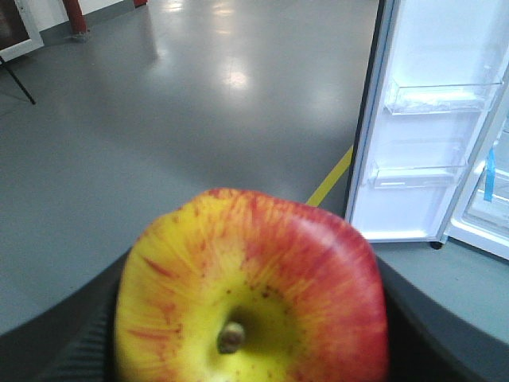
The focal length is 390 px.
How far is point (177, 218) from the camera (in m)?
0.092
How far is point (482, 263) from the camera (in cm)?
149.5
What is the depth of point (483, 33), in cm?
99.0
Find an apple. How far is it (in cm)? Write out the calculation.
Pixel: (248, 286)
Edges: (120, 285), (381, 285)
Apparent span = 381 - 120 = 261 px
Physical span ~ 5.8 cm
Distance from the camera = focal length * physical span / apparent span = 390 * 5.8 / 261 = 8.7 cm
